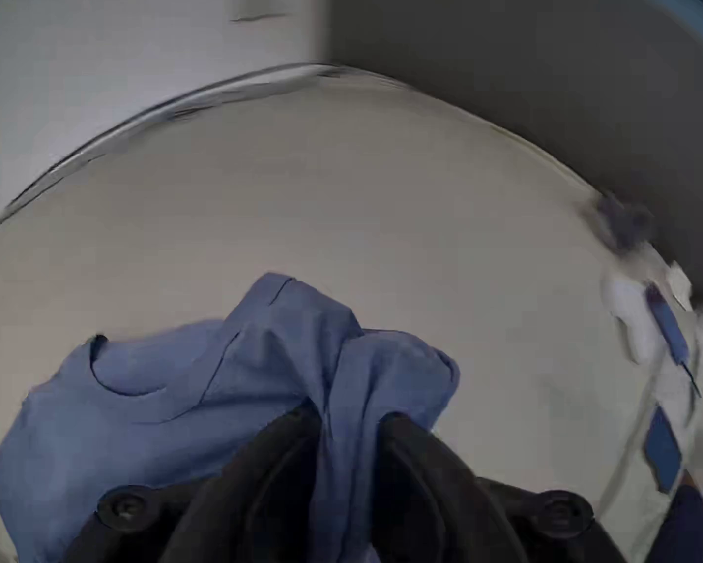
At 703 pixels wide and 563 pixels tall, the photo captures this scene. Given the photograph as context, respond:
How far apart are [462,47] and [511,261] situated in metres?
0.53

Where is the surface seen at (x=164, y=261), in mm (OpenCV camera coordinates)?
(-245, -26, 315)

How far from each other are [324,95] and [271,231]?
559 millimetres

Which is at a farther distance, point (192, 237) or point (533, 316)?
point (192, 237)

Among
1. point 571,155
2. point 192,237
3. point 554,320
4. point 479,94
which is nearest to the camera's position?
point 554,320

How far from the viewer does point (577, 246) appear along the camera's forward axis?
1.140 feet

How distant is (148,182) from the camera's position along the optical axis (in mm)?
431

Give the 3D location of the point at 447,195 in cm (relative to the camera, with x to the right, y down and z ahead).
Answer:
(14.8, -13.2, 40.1)

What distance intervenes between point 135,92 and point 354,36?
69.8cm

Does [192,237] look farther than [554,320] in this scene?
Yes

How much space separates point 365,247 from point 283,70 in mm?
967

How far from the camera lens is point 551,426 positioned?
0.21 metres

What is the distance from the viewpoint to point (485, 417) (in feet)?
0.71

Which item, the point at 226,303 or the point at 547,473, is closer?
the point at 547,473

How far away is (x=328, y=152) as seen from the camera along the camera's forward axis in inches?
18.32

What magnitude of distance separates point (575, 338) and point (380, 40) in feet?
2.78

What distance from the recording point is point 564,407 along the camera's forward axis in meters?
0.21

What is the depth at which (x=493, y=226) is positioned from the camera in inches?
14.32

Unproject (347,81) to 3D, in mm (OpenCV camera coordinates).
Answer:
(-10, -643, 754)

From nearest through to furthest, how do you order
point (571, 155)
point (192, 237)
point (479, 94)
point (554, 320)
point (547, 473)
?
point (547, 473) < point (554, 320) < point (192, 237) < point (571, 155) < point (479, 94)

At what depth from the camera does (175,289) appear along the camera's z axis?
291mm

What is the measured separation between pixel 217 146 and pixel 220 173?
0.12 m

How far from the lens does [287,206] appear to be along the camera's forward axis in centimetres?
37.5
